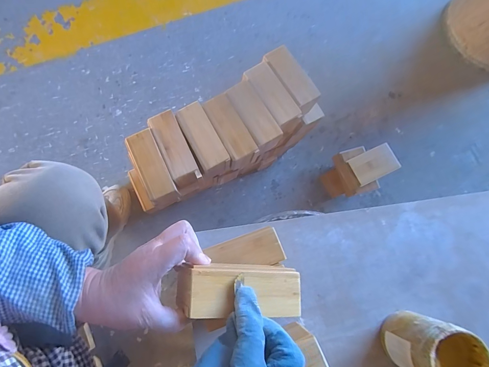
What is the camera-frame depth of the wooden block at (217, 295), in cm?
31.8
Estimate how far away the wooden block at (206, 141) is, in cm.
54.8
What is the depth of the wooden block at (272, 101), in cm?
56.9
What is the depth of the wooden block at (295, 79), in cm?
56.9
